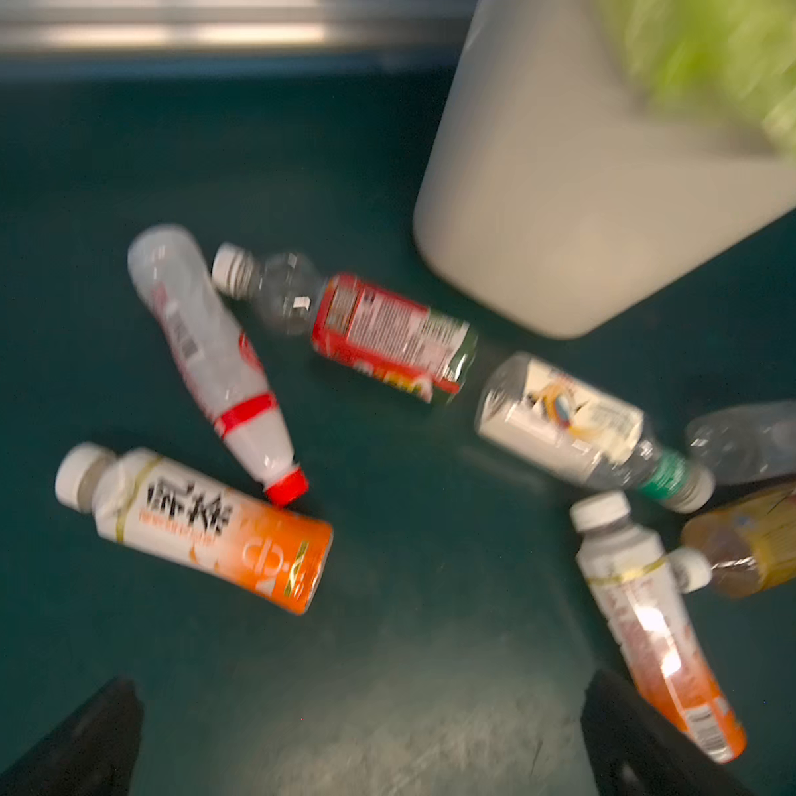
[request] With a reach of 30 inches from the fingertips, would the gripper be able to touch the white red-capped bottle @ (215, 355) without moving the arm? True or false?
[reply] true
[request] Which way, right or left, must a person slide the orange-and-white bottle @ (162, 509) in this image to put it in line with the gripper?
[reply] right
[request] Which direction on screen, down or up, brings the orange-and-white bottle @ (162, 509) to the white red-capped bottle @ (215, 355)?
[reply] up
